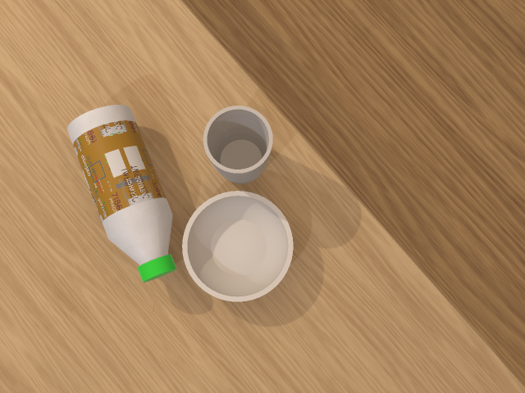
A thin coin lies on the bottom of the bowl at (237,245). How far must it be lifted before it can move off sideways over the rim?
~2.2 centimetres.

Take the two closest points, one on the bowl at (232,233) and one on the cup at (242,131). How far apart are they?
~0.8 centimetres.

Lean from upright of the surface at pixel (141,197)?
~63 degrees.

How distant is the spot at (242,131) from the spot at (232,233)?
~9.1 centimetres.

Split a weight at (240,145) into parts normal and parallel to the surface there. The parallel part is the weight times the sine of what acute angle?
~0 degrees.

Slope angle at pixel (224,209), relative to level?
~47 degrees.

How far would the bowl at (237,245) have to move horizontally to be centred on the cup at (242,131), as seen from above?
~7.9 centimetres.

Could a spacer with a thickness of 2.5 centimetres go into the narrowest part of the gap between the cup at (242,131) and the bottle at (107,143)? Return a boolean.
True

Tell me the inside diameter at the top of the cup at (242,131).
~4.8 centimetres.

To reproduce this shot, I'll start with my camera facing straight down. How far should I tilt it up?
~9 degrees.

